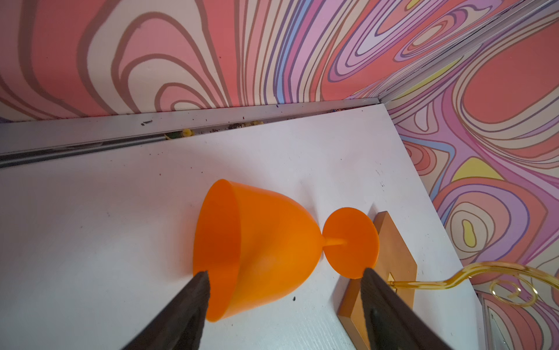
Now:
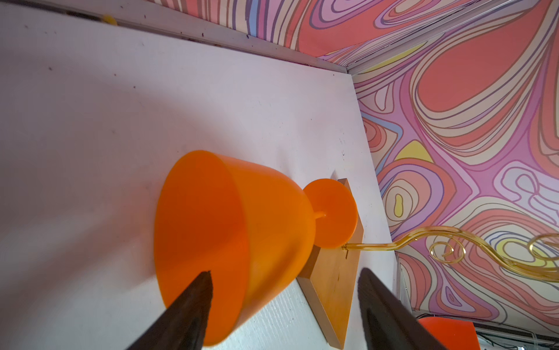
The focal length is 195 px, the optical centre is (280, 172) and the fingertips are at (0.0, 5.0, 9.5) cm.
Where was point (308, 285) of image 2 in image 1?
[350, 325]
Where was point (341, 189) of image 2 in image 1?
[362, 216]
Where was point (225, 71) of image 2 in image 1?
[259, 140]
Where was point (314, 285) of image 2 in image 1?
[356, 325]
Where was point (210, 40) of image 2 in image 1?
[249, 119]
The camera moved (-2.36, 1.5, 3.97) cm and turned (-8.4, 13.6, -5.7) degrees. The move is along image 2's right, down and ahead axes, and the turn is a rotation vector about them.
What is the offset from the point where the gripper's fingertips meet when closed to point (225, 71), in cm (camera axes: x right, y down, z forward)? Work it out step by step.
Same point in image 1: (259, 140)
Lens distortion: small, but non-square pixels can throw off triangulation
Depth by eye ≈ 19.7 cm
Right of the camera ≈ -5.6 cm
Down from the camera ≈ -9.5 cm
From the fingertips = (right, down, depth) - fingertips = (-5.6, -9.5, 19.7) - (0.0, 5.0, 9.5) = (-5.6, -14.5, 10.2) cm
Would the fingertips close on that exact spot? no
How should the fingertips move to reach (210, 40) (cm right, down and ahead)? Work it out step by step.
Same point in image 1: (249, 119)
Lens distortion: small, but non-square pixels can throw off triangulation
Depth by eye ≈ 20.8 cm
Right of the camera ≈ -7.5 cm
Down from the camera ≈ -13.2 cm
From the fingertips = (right, down, depth) - fingertips = (-7.5, -13.2, 20.8) - (0.0, 5.0, 9.5) = (-7.5, -18.2, 11.3) cm
Would the fingertips close on that exact spot? no
